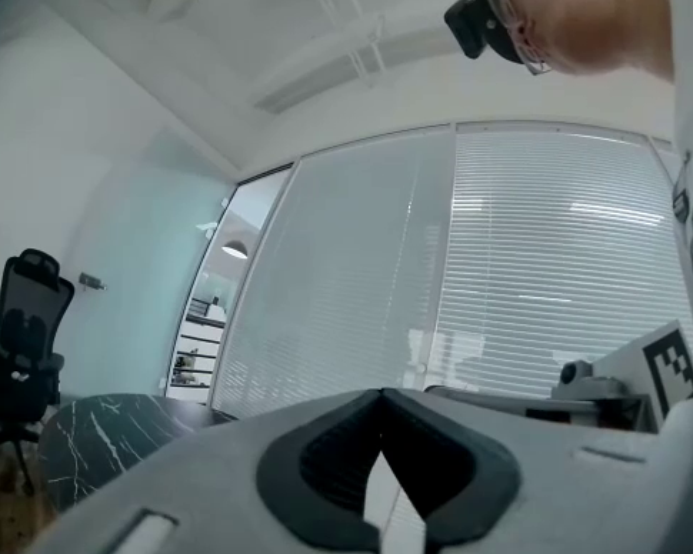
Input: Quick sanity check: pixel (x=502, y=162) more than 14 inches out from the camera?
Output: yes
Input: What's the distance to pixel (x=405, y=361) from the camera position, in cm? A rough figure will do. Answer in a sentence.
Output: In camera coordinates, pixel (x=405, y=361) has a depth of 68 centimetres.
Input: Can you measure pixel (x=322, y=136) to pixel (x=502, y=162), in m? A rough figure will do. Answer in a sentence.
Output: The segment joining pixel (x=322, y=136) and pixel (x=502, y=162) has a length of 1.32 metres.
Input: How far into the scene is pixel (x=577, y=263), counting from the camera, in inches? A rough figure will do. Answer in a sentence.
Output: The z-distance from the camera to pixel (x=577, y=263) is 19 inches.
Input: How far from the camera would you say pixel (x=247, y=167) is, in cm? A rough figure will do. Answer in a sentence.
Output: Pixel (x=247, y=167) has a depth from the camera of 208 centimetres.
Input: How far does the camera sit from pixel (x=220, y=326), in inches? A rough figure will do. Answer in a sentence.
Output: Seen from the camera, pixel (x=220, y=326) lies at a depth of 93 inches.
